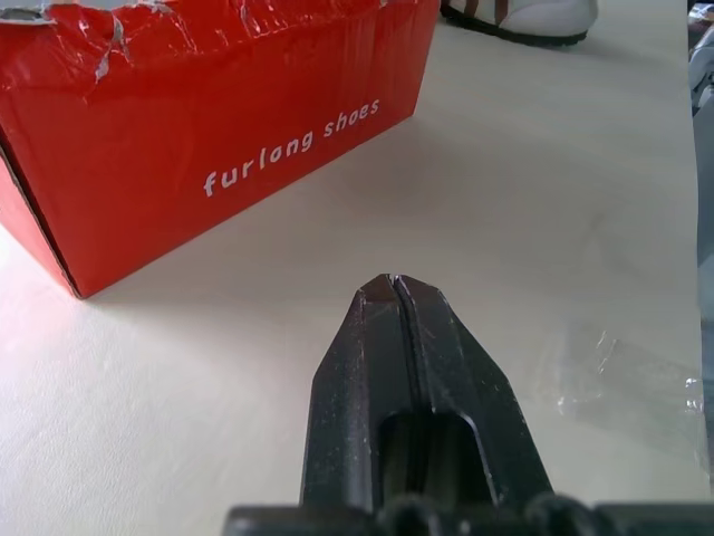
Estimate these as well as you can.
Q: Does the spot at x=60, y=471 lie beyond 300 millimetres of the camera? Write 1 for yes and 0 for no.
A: 0
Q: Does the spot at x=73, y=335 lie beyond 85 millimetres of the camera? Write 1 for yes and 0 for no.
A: 1
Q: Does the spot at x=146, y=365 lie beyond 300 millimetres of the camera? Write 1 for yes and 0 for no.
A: 0
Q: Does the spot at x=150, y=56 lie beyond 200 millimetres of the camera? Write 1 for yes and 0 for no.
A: 0
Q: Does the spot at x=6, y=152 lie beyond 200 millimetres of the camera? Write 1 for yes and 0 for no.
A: 0
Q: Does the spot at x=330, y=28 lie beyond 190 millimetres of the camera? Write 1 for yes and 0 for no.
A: 0
